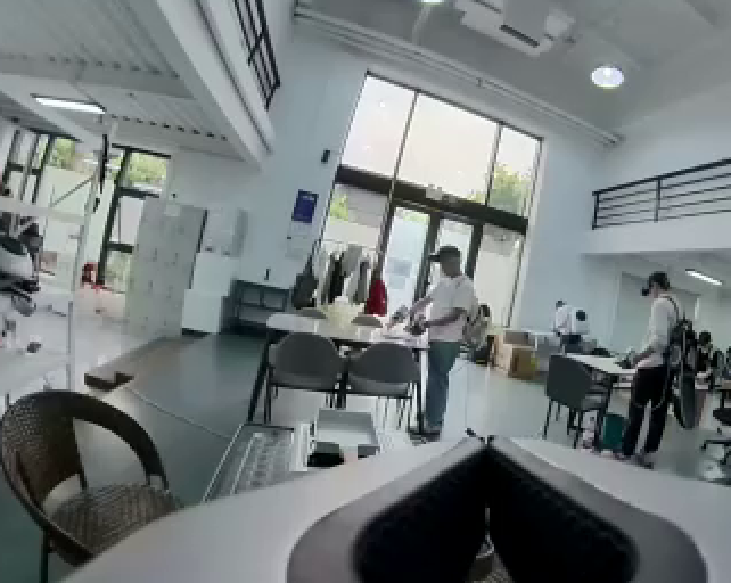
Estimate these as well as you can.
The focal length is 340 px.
the surface at (185, 235) depth from viewpoint: 472 centimetres
measured depth of the surface at (395, 212): 561 centimetres
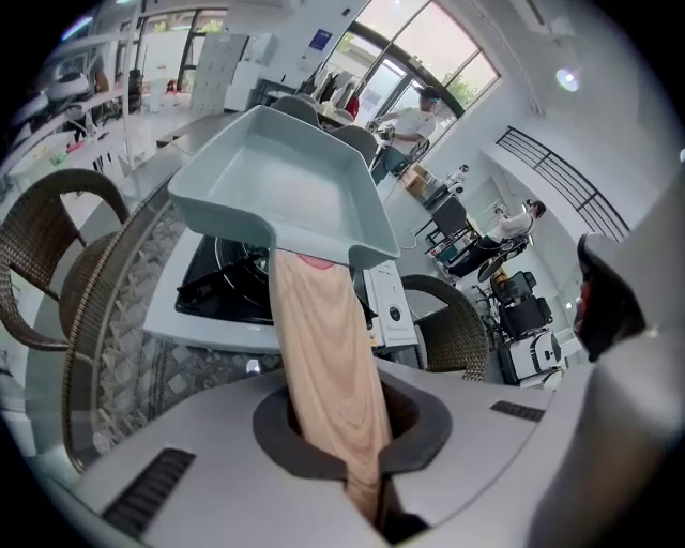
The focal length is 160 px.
the surface at (364, 294) depth from viewpoint: 22 centimetres
measured depth of the surface at (396, 186): 345 centimetres
